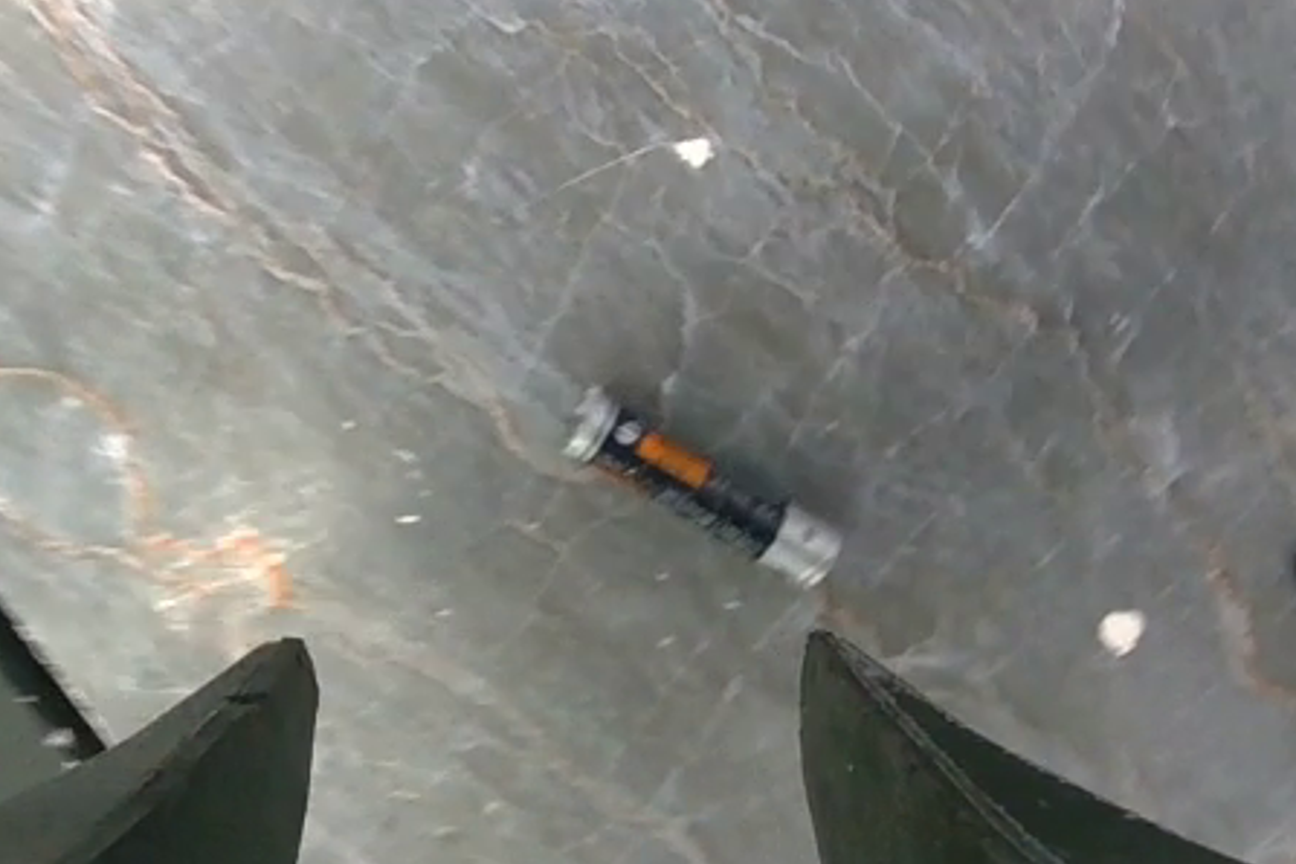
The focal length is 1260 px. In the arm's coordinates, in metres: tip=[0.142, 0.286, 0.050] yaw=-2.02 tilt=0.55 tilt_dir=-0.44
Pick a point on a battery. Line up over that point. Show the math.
Battery: at (619, 442)
Spot straight below the gripper: (558, 545)
Gap right in the picture ≈ 0.009 m
Gap up in the picture ≈ 0.016 m
Picture right, in the arm's axes = (cos(yaw), sin(yaw)) = (cos(-2.02), sin(-2.02)) = (-0.434, -0.901)
Picture up, in the arm's axes = (-sin(yaw), cos(yaw)) = (0.901, -0.434)
Move = gap right · picture right + gap up · picture up = 0.009 · (-0.434, -0.901) + 0.016 · (0.901, -0.434) = (0.011, -0.015) m
Target = tip + move = (0.142, 0.286) + (0.011, -0.015) = (0.153, 0.271) m
Distance to move = √(0.011² + (-0.015)²) = 0.019 m
Lined up to begin with (within 0.02 m)? 0.019 < 0.02, so yes
